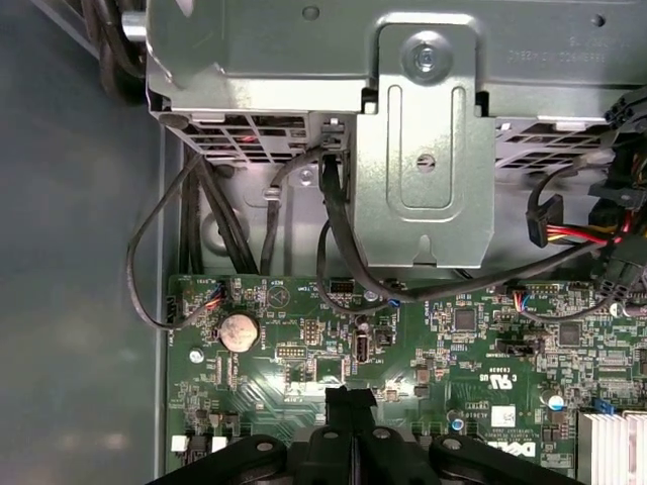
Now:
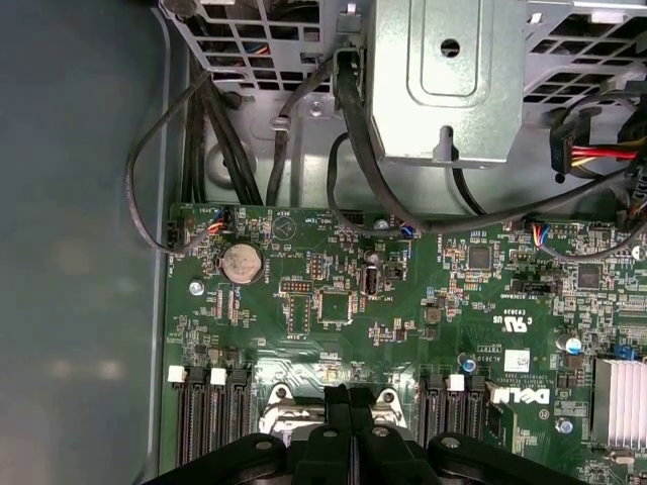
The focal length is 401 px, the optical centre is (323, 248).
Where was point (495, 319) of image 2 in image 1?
[482, 377]
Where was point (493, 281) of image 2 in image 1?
[479, 341]
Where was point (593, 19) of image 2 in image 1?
[558, 127]
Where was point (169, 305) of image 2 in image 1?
[170, 373]
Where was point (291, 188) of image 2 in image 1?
[284, 252]
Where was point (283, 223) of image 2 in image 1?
[277, 292]
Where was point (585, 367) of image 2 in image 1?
[569, 420]
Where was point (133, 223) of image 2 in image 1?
[135, 309]
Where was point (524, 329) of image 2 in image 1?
[509, 386]
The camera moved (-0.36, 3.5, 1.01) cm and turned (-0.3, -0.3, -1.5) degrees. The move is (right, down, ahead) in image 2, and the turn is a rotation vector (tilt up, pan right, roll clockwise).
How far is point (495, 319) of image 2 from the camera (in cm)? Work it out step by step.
Match in image 1: (482, 377)
Lens distortion: small
With the camera's turn undone = (482, 377) rotated by (0.3, 0.3, 1.5) degrees = (481, 379)
Disparity in y = 379 - 319 = 60 px
Pixels from centre = 379 - 248 = 131 px
Depth = (focal length * move down - pixels from centre * move ahead) / disparity = (401 * 3.5 - 131 * 1.01) / 60 = (1403.5 - 132.31) / 60 = 1271.19 / 60 = 21.2 cm
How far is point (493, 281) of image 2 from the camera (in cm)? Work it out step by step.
Match in image 1: (479, 341)
Lens distortion: small
With the camera's turn undone = (479, 341) rotated by (0.3, 0.3, 1.5) degrees = (479, 343)
Disparity in y = 343 - 281 = 62 px
Pixels from centre = 343 - 248 = 95 px
Depth = (focal length * move down - pixels from centre * move ahead) / disparity = (401 * 3.5 - 95 * 1.01) / 62 = (1403.5 - 95.95) / 62 = 1307.55 / 62 = 21.1 cm
